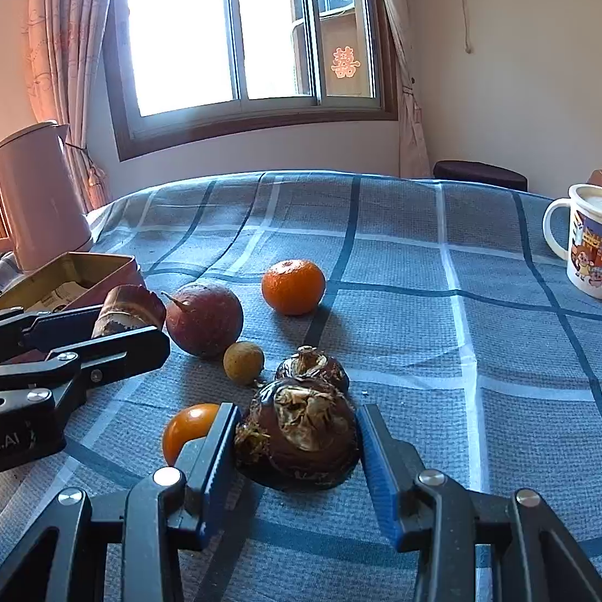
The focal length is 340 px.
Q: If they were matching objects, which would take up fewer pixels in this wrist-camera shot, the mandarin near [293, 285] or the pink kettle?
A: the pink kettle
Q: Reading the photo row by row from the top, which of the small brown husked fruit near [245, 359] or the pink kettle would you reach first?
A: the pink kettle
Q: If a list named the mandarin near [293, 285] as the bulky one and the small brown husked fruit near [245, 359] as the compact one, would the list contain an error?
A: no
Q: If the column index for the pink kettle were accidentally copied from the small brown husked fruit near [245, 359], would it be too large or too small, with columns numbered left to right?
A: too large
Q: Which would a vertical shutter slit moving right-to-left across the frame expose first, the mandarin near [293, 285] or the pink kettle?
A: the mandarin
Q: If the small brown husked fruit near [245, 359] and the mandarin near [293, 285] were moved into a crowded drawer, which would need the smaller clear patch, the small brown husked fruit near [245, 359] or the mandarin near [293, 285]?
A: the small brown husked fruit
